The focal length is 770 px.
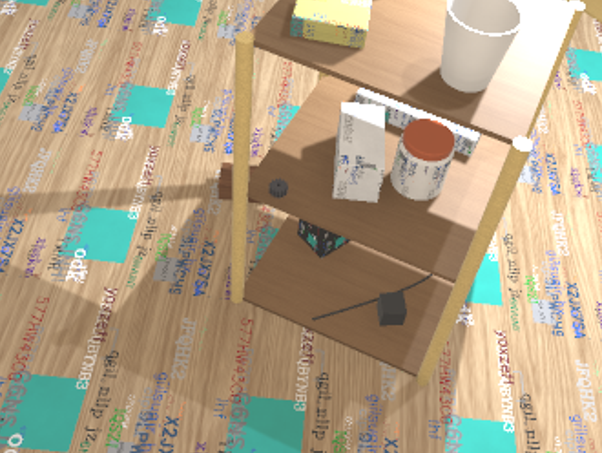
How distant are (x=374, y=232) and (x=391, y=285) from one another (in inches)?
11.65

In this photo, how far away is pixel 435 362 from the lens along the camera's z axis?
1.18 metres

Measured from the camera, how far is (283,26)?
0.90m

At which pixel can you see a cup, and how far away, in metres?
(473, 48), 0.801 metres

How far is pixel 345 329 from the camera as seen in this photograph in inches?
50.51

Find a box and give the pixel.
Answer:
[331,17]

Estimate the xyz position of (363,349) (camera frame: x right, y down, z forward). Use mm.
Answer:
(103, 200, 1262)

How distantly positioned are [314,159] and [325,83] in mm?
174

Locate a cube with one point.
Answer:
(391, 309)

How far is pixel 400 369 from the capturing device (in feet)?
4.11

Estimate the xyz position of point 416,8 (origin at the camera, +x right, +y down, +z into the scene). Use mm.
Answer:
(145, -274, 950)

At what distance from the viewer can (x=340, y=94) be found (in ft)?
4.06

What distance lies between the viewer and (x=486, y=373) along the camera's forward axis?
4.135 feet

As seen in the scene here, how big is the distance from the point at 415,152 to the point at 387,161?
0.381ft

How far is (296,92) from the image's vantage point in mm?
1642

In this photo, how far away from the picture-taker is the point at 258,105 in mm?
1608
